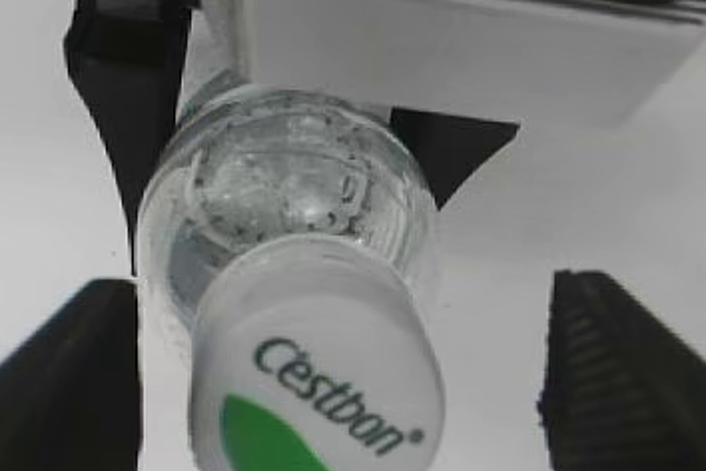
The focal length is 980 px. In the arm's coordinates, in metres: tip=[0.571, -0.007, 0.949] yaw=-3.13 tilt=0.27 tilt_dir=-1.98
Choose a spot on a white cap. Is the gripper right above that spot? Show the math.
White cap: pixel (314, 410)
Spot straight below the gripper: (351, 347)
Offset right in the image ≈ -0.005 m
Offset up in the image ≈ -0.004 m
Image right, in the arm's axes = (cos(yaw), sin(yaw)) = (cos(-3.13), sin(-3.13)) = (-1.000, -0.012)
Image up, in the arm's axes = (-sin(yaw), cos(yaw)) = (0.012, -1.000)
Move = offset right × image right + offset up × image up = -0.005 × (-1.000, -0.012) + (-0.004) × (0.012, -1.000) = (0.005, 0.004) m
New position = tip + move = (0.571, -0.007) + (0.005, 0.004) = (0.576, -0.003) m
Length of the move = √(0.005² + 0.004²) = 0.006 m
Lined up (within 0.02 m)? 0.006 < 0.02, so yes
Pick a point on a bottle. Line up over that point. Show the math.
Bottle: pixel (284, 192)
Spot straight below the gripper: (351, 347)
Offset right in the image ≈ -0.005 m
Offset up in the image ≈ 0.007 m
Image right, in the arm's axes = (cos(yaw), sin(yaw)) = (cos(-3.13), sin(-3.13)) = (-1.000, -0.012)
Image up, in the arm's axes = (-sin(yaw), cos(yaw)) = (0.012, -1.000)
Move = offset right × image right + offset up × image up = -0.005 × (-1.000, -0.012) + 0.007 × (0.012, -1.000) = (0.005, -0.007) m
New position = tip + move = (0.571, -0.007) + (0.005, -0.007) = (0.576, -0.014) m
Length of the move = √(0.005² + (-0.007)²) = 0.009 m
Lined up before the move (within 0.02 m)? 0.009 < 0.02, so yes
